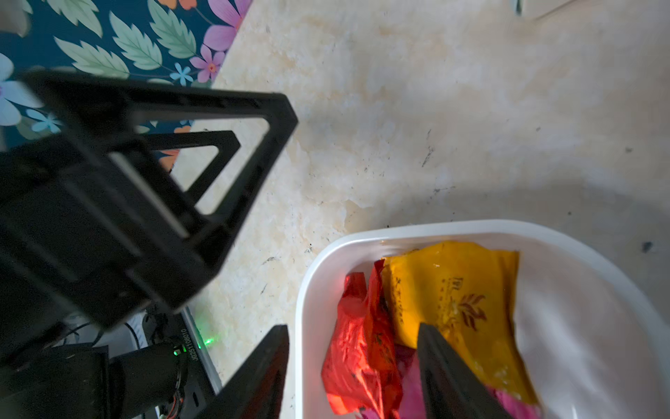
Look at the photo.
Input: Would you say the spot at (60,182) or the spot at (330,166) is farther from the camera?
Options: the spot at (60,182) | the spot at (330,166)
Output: the spot at (330,166)
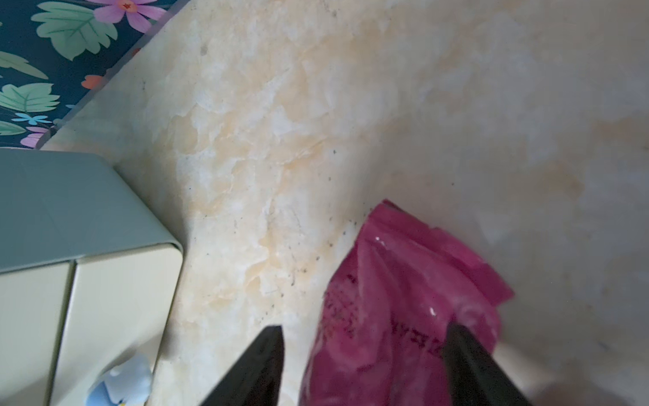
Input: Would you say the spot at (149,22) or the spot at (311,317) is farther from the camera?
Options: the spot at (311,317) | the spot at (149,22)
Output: the spot at (149,22)
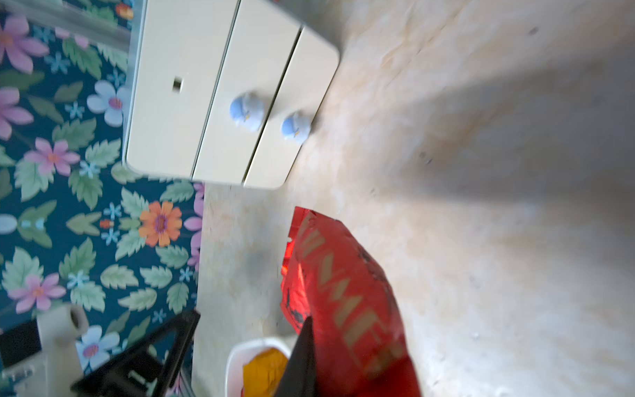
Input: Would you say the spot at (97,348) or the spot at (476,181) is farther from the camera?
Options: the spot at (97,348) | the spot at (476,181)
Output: the spot at (97,348)
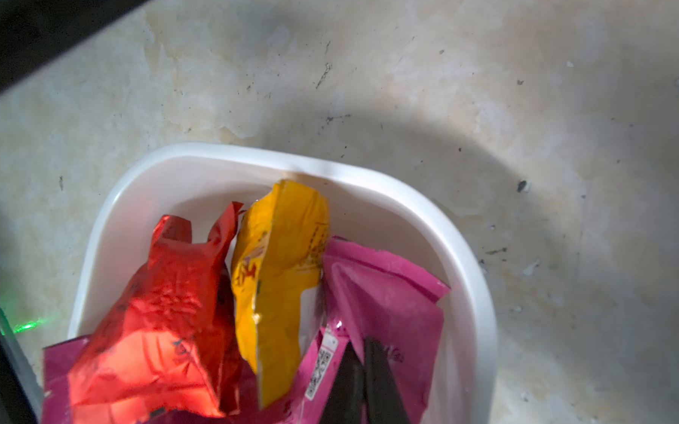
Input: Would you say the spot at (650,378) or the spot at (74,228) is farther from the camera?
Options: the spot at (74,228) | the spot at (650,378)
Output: the spot at (74,228)
